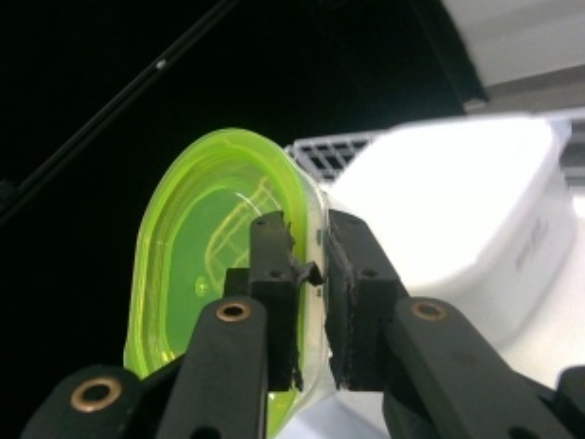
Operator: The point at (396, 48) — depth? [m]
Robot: 1.451 m
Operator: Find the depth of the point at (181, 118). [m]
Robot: 1.206 m
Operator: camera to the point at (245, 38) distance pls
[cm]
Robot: 128.0 cm
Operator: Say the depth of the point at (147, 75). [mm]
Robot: 1129 mm
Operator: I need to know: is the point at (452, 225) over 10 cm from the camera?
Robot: yep
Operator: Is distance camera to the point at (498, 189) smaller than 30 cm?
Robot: yep
